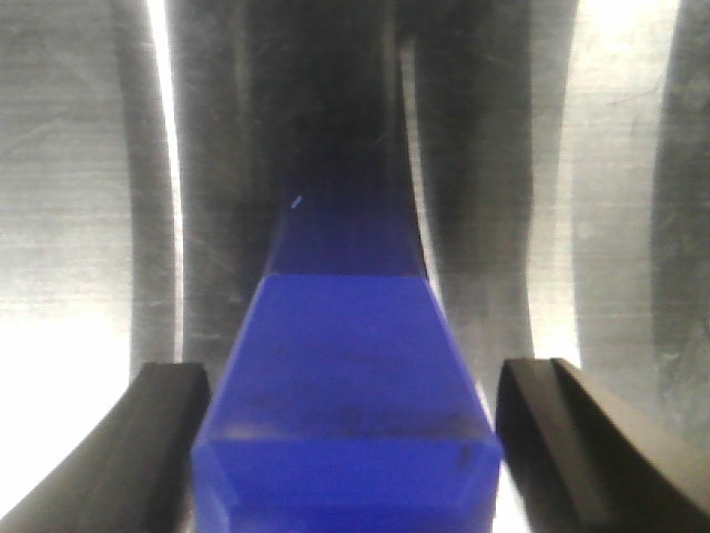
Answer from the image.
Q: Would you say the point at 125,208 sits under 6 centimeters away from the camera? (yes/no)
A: no
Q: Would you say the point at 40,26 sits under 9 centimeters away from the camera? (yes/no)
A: no
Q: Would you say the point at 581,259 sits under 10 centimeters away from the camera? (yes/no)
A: no
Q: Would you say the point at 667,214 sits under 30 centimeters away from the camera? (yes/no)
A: yes
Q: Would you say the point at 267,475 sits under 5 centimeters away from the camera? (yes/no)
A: no
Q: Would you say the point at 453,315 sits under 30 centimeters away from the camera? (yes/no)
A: yes
